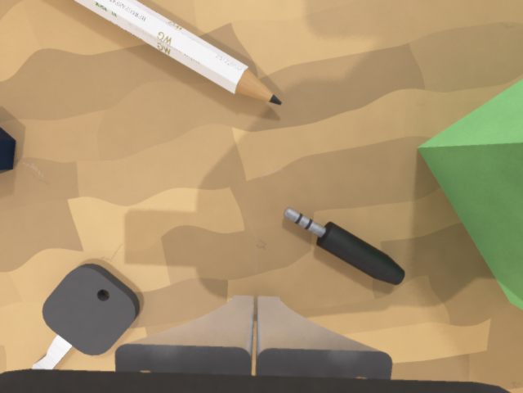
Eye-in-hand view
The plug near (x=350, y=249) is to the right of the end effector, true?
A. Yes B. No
A.
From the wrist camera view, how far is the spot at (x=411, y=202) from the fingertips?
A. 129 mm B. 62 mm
B.
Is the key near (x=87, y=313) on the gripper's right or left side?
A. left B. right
A.
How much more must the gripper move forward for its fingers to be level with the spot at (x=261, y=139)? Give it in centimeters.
0.6 cm
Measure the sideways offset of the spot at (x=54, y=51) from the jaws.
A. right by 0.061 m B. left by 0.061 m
B.
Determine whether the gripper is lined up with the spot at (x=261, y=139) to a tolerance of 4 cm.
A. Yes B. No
B.
